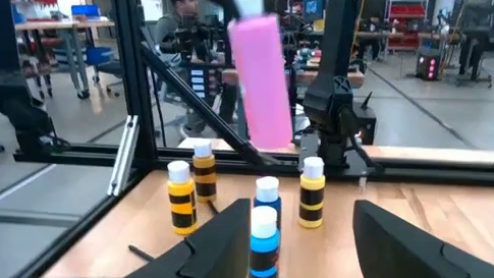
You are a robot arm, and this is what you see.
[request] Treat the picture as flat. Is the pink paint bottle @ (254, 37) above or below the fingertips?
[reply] Above
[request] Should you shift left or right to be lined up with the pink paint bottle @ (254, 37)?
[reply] Left
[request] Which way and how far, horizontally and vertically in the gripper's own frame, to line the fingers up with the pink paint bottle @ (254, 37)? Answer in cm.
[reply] Left: 3.1 cm / up: 5.2 cm
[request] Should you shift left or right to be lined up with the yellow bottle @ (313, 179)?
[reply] Right
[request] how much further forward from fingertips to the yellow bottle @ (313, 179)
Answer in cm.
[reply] About 31.4 cm
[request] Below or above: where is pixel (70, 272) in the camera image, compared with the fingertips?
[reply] Below
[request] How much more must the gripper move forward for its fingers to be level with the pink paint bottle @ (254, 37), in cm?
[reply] About 23.8 cm
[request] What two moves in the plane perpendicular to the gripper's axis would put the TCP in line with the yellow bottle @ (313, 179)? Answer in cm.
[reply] Right: 4.1 cm / down: 13.1 cm
